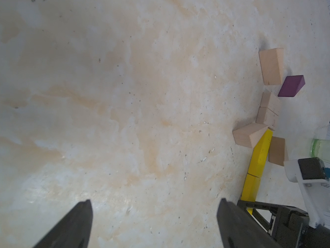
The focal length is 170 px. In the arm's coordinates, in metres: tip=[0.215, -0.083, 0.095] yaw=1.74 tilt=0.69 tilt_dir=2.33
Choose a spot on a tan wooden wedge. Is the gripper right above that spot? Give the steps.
Tan wooden wedge: at (247, 135)
Where the gripper would land: (101, 157)
Offset right in the picture ≈ 0.223 m
Offset up in the picture ≈ -0.005 m (measured in the arm's xy plane; from this camera angle, the point appears above the landing spot)
Picture right, in the arm's axes = (cos(yaw), sin(yaw)) = (cos(1.74), sin(1.74)) = (-0.168, 0.986)
Picture up, in the arm's axes = (-sin(yaw), cos(yaw)) = (-0.986, -0.168)
Move = offset right × picture right + offset up × picture up = 0.223 × (-0.168, 0.986) + (-0.005) × (-0.986, -0.168) = (-0.033, 0.221) m
Goal = tip + move = (0.215, -0.083) + (-0.033, 0.221) = (0.182, 0.138) m
Distance to move = √((-0.033)² + 0.221²) = 0.223 m
Lined up (within 0.02 m)? 0.223 ≥ 0.02, so no
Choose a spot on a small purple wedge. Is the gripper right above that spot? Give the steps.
Small purple wedge: at (291, 85)
Where the gripper would land: (101, 157)
Offset right in the picture ≈ 0.403 m
Offset up in the picture ≈ 0.072 m
Picture right, in the arm's axes = (cos(yaw), sin(yaw)) = (cos(1.74), sin(1.74)) = (-0.168, 0.986)
Picture up, in the arm's axes = (-sin(yaw), cos(yaw)) = (-0.986, -0.168)
Move = offset right × picture right + offset up × picture up = 0.403 × (-0.168, 0.986) + 0.072 × (-0.986, -0.168) = (-0.139, 0.385) m
Goal = tip + move = (0.215, -0.083) + (-0.139, 0.385) = (0.076, 0.302) m
Distance to move = √((-0.139)² + 0.385²) = 0.409 m
Lined up (within 0.02 m)? 0.409 ≥ 0.02, so no
